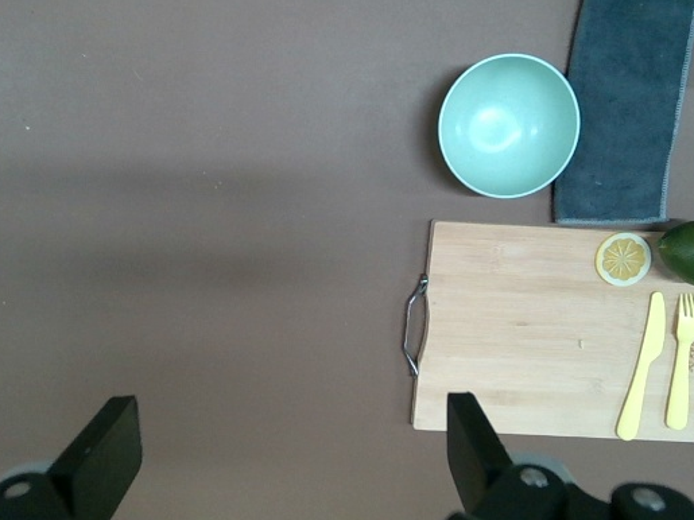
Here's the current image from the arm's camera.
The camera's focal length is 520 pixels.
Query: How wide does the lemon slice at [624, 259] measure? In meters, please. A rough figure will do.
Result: approximately 0.06 meters
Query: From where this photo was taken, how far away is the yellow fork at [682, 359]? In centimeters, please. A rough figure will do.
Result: approximately 57 centimeters
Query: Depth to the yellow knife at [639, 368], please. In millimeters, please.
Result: approximately 568 millimeters
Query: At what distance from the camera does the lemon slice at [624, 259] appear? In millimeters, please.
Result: approximately 546 millimeters
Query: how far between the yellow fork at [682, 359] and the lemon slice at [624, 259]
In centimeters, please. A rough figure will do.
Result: approximately 14 centimeters
